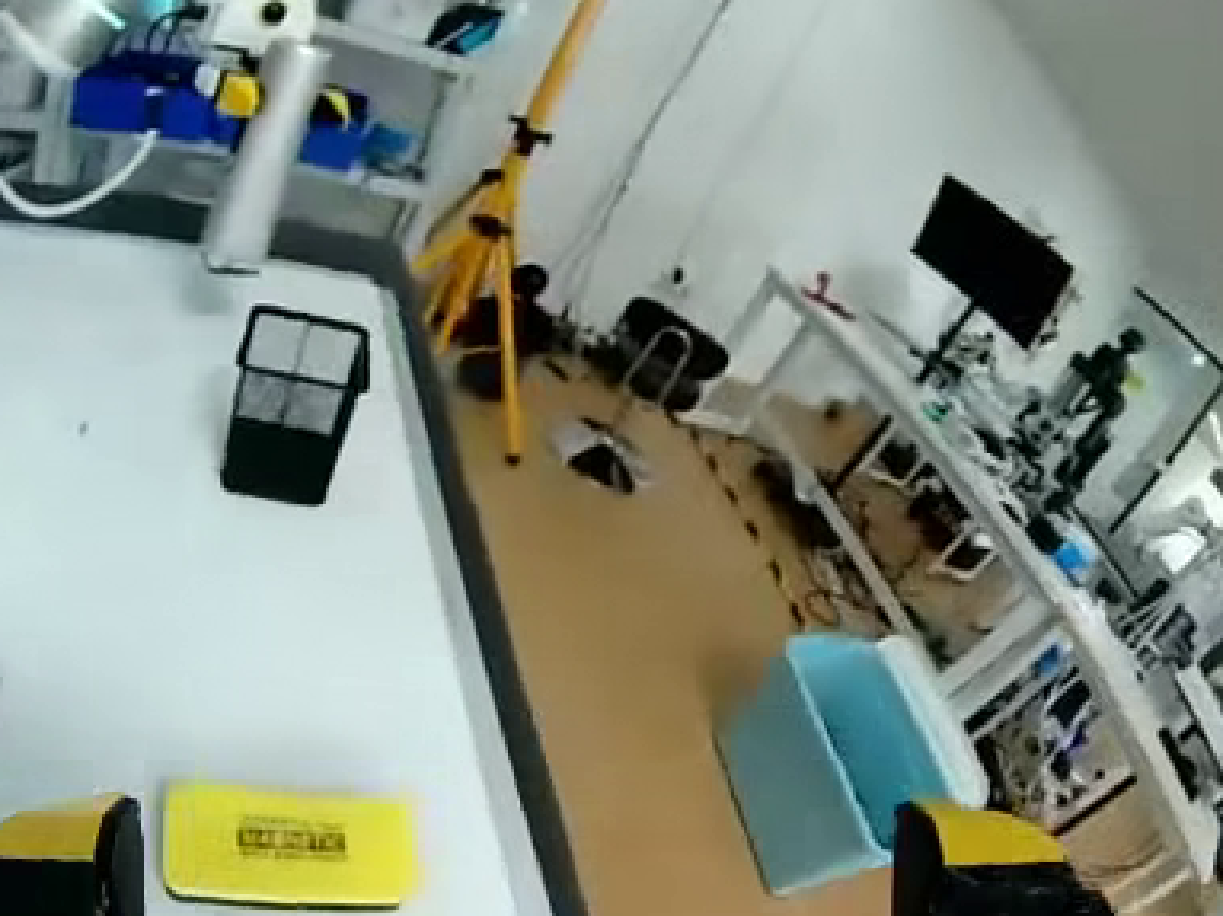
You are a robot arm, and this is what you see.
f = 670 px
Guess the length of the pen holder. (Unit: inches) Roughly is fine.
5
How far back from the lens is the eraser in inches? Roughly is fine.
10
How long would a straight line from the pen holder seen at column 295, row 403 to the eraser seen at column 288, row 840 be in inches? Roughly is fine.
9
